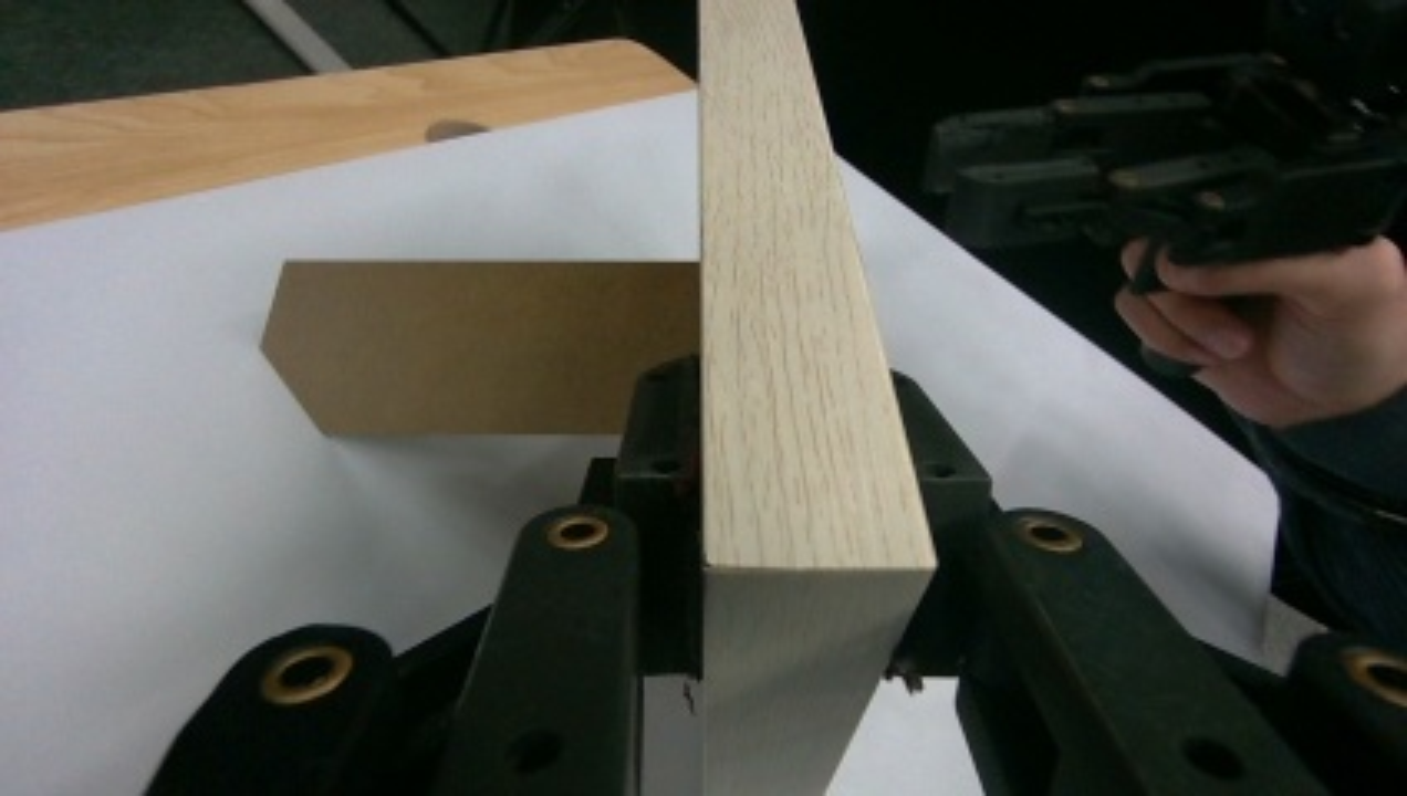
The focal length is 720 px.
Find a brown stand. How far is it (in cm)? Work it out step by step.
Position in the image: (472, 346)
Opposite edges: (480, 433), (481, 264)
Size in the image = sqrt((481 - 480)^2 + (433 - 264)^2) = 169 px
Real size: about 5.7 cm
Distance from the camera = focal length * real size / size in the image = 720 * 5.7 / 169 = 24.3 cm
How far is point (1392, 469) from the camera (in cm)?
26.6
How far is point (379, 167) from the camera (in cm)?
36.5
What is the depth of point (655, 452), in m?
0.086
